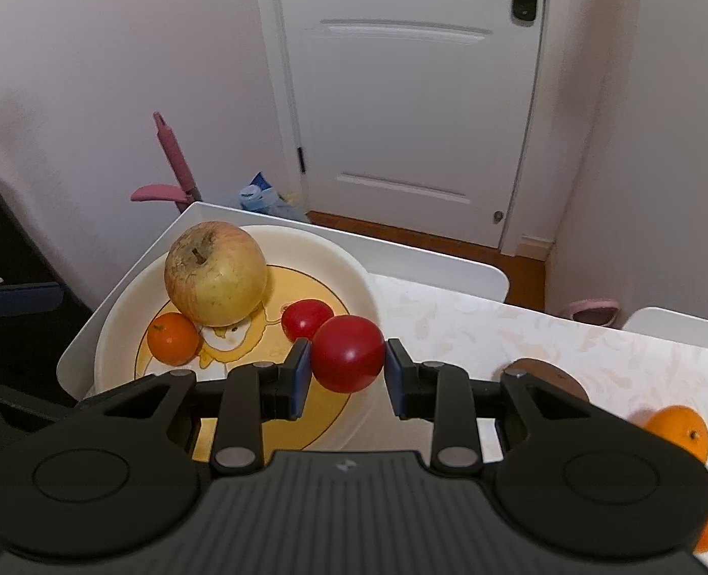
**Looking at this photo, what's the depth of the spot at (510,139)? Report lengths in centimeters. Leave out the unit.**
99.0

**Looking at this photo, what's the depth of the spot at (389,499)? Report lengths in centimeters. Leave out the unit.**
5.0

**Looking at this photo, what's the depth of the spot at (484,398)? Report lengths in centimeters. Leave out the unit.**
9.0

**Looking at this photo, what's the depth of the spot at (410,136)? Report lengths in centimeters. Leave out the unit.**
111.3

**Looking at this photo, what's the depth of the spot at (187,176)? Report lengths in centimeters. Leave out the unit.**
44.2

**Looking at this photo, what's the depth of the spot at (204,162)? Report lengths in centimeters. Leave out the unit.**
93.1

